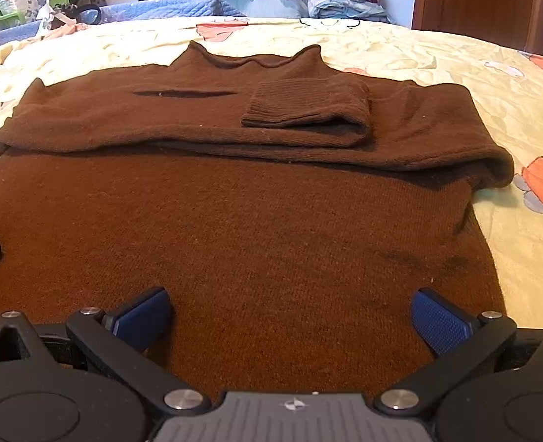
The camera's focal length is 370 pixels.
<question>What's the depth of point column 104, row 202 in this frame?</question>
<answer>7.8 in.</answer>
<question>What's the depth of point column 288, row 199 in this frame?</question>
<answer>7.6 in.</answer>
<question>What's the depth of point column 462, row 319 in this frame?</question>
<answer>3.6 in.</answer>
<question>What's the depth of point column 133, row 244 in this frame?</question>
<answer>6.8 in.</answer>
<question>What's the depth of point column 292, row 3 in this frame?</question>
<answer>66.4 in.</answer>
<question>What's the depth of point column 251, row 142 in this frame?</question>
<answer>8.9 in.</answer>
<question>Give the depth of point column 504, row 54 relative to the camera.</question>
<answer>18.6 in.</answer>
